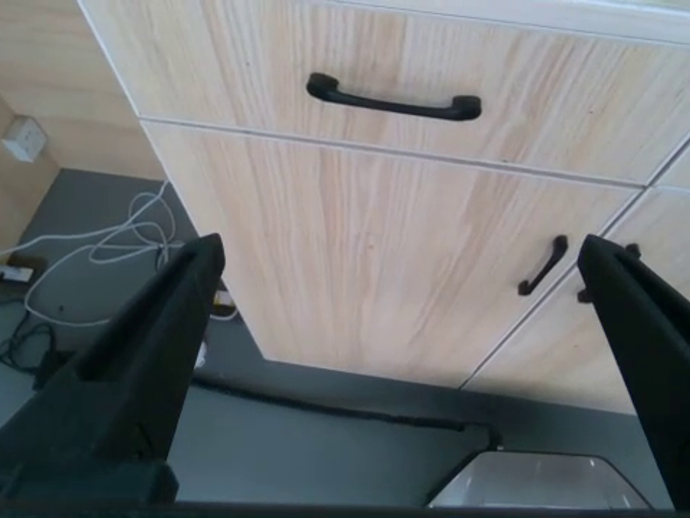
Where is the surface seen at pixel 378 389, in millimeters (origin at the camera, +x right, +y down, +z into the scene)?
(82, 318, 1154)

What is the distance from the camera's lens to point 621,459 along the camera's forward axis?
3.511 feet

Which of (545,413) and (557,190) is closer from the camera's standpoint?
(557,190)

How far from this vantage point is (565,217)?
0.497 m

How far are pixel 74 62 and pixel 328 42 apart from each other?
3.173 ft

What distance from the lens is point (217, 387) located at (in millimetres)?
1158

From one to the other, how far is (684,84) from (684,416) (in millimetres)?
352

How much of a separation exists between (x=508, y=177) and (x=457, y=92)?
117 mm

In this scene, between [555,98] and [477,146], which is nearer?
[555,98]

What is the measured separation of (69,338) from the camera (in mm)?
1196

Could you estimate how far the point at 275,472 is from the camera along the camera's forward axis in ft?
3.516

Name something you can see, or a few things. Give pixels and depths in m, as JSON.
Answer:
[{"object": "cabinet drawers", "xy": [385, 171], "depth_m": 0.481}]

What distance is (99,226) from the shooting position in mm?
1334

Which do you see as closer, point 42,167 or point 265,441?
point 265,441

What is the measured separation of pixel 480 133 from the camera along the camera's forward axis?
1.364 feet

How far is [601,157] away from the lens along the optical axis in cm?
41.6

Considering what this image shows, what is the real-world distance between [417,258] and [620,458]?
0.845 meters

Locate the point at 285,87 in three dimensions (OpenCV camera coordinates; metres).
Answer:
(-0.050, -0.145, 0.408)
